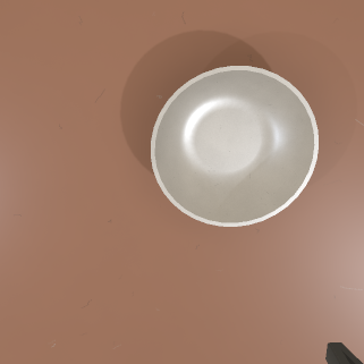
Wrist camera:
The bowl at (234, 145) - right of the hand or not?
A) Yes
B) No
=> A)
What's the depth of the bowl at (234, 145) in this frame?
A) 149.3 cm
B) 73.9 cm
C) 36.6 cm
D) 301.5 cm
=> C)
